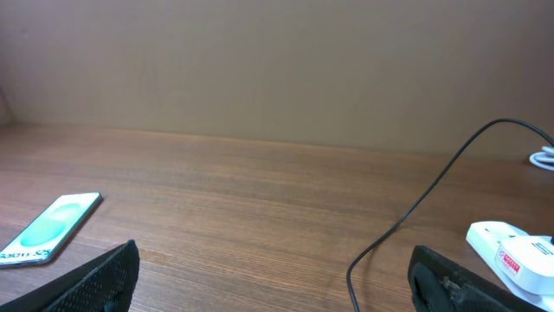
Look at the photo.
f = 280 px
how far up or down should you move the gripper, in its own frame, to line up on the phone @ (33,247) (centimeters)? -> down 18.1cm
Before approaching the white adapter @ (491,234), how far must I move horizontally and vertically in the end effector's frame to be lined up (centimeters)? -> right 24.9cm, down 14.6cm
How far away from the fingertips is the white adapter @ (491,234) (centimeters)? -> 34.3cm
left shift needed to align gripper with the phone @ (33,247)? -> yep
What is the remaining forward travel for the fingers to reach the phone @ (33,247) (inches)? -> 7.8in
